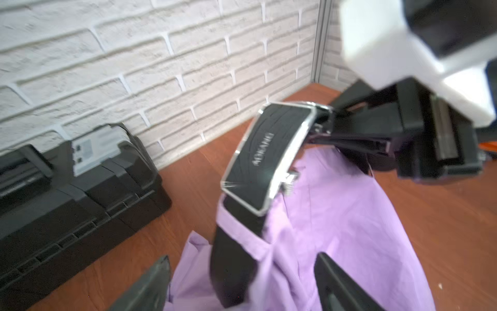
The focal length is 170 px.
What's the offset between my fingertips and the belt at (263, 156), per axis of my own frame? Reply in plain English.
1.3 cm to the right, 3.6 cm up and 4.7 cm forward from the fingertips.
